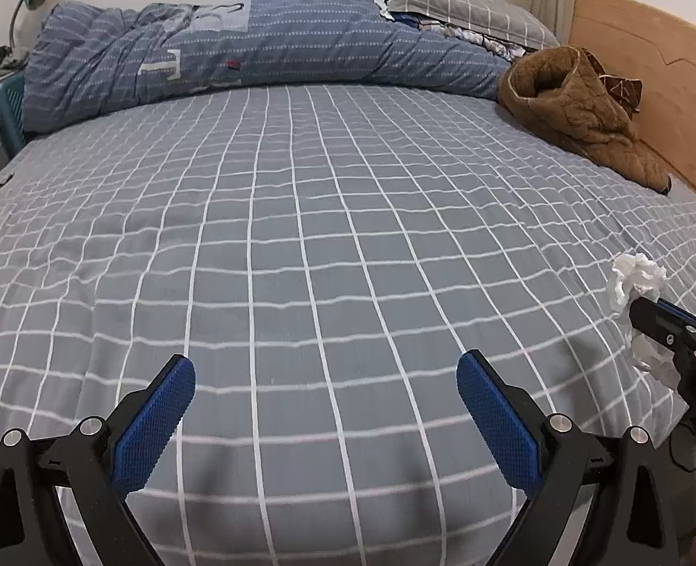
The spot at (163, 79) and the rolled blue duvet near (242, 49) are 22.8cm apart.
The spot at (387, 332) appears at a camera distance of 23.6cm.
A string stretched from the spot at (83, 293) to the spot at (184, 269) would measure 10.6cm.
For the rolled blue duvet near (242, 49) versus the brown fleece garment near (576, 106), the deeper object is the rolled blue duvet.
